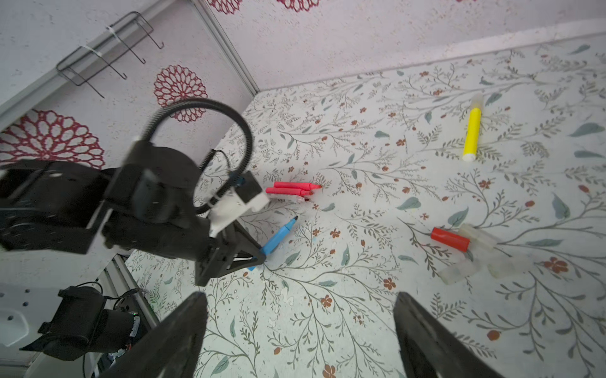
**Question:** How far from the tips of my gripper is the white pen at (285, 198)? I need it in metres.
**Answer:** Something like 0.33 m.

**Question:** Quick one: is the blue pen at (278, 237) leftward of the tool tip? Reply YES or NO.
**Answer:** YES

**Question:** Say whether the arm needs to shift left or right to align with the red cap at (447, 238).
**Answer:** That's right.

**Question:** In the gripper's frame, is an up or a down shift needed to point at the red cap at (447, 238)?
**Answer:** In the gripper's frame, the vertical direction toward the red cap at (447, 238) is down.

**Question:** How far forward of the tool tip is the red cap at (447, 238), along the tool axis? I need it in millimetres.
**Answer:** That'd be 141 mm.

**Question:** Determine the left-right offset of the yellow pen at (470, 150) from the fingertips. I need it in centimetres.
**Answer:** For the yellow pen at (470, 150): 25 cm to the right.

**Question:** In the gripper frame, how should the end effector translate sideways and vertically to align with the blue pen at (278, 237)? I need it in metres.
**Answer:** To center the blue pen at (278, 237) on the tool axis, the gripper moves 0.04 m to the left and 0.16 m down.

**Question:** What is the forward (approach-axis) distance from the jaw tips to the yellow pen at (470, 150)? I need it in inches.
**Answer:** 9 in.

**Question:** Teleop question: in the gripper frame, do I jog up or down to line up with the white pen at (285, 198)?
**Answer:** For pointing at the white pen at (285, 198), the required vertical shift in gripper coordinates is down.

